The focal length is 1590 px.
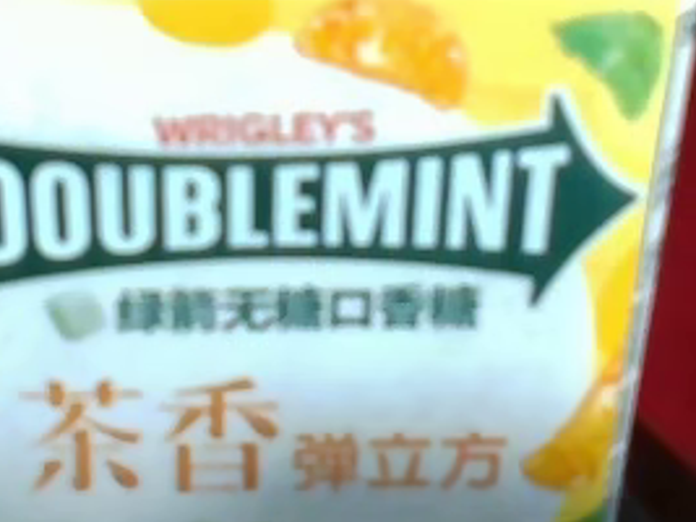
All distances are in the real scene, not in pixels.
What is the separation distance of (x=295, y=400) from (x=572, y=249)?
0.052ft

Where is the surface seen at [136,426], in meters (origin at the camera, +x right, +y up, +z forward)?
(-0.011, -0.009, 0.082)

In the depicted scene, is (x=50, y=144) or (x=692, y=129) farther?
(x=692, y=129)

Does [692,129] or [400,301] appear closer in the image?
[400,301]

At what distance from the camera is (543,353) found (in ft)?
0.273

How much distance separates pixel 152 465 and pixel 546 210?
0.024 meters

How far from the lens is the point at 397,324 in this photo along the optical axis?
0.266 ft

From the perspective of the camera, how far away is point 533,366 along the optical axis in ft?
0.273

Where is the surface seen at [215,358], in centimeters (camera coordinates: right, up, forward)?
(-0.7, -0.5, 8.1)

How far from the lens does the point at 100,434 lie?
82mm

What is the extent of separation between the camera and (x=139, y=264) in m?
0.078

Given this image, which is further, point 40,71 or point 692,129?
point 692,129

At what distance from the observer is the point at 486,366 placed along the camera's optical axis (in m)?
0.083

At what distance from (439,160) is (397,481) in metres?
0.018

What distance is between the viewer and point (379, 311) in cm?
8.1

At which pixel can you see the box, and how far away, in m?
(264, 223), 0.077 m

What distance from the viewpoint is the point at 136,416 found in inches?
3.21

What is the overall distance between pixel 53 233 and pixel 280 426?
0.052 ft
